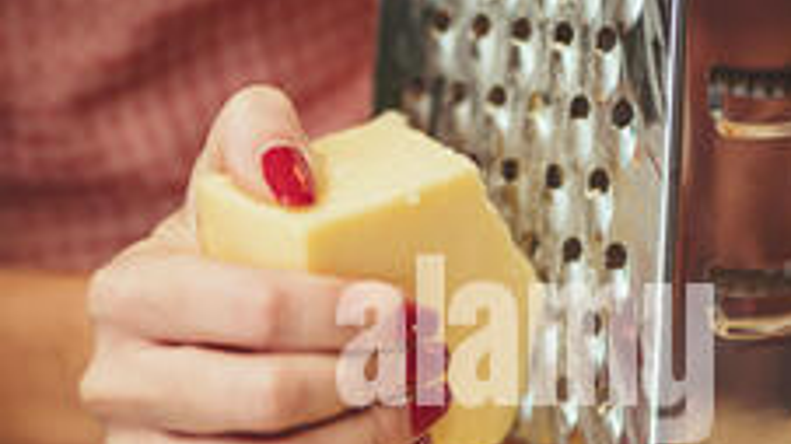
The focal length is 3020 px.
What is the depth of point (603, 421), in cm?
71.2
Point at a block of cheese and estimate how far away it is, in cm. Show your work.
Location: (386, 246)
Edge pixels: (204, 176), (526, 372)
Apparent size = √((526 − 204)² + (372 − 176)²) = 377 px
True size ≈ 8.5 cm
Depth = focal length × true size ÷ apparent size = 3020 × 8.5 ÷ 377 = 68.1 cm
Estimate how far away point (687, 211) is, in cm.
69.8
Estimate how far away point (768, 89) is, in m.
0.70
